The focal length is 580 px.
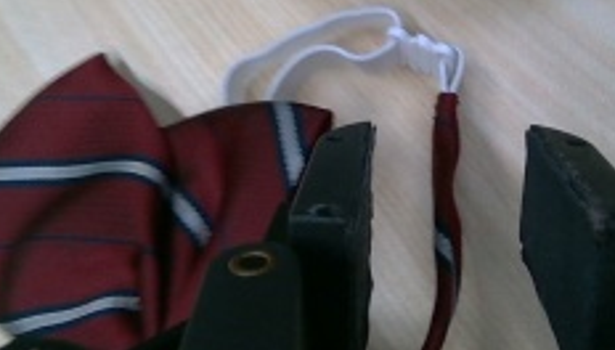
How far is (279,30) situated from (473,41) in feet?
0.17

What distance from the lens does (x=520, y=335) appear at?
13.1 centimetres

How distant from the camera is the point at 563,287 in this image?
78mm

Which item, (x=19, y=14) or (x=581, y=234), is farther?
(x=19, y=14)

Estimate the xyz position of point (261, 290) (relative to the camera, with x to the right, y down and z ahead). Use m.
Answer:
(-0.005, 0.013, 0.067)

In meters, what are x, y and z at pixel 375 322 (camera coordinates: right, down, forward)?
(0.017, 0.035, 0.141)

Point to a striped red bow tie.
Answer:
(80, 208)

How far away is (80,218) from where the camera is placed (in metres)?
0.14

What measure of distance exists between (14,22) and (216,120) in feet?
0.28

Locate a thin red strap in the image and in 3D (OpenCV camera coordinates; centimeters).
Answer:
[446, 208], at (3.2, 0.8, 13.0)

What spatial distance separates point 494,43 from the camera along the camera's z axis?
141 mm

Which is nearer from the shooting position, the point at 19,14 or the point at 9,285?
the point at 9,285

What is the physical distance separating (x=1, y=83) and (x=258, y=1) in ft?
0.26

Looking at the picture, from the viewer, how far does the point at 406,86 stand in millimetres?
146

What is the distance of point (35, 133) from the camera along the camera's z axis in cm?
16.0

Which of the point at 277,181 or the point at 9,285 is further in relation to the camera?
the point at 9,285

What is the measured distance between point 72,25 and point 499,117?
0.13 m

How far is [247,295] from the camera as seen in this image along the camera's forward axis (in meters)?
0.07

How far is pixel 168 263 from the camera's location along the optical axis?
0.448ft
